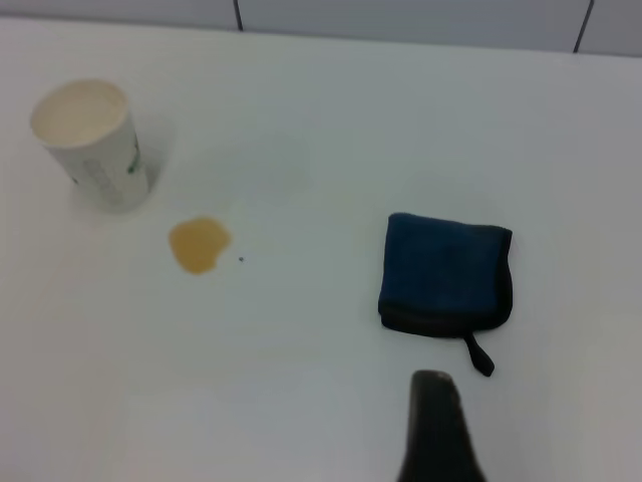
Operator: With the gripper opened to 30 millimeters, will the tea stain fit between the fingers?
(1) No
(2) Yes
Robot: (1)
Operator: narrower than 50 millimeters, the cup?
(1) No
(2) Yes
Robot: (1)
